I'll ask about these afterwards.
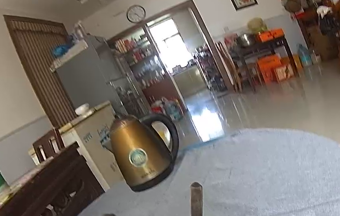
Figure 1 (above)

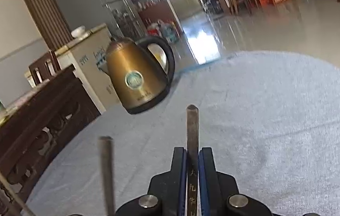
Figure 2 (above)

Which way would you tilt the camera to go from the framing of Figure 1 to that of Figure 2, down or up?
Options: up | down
down

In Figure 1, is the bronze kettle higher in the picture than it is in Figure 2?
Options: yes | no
no

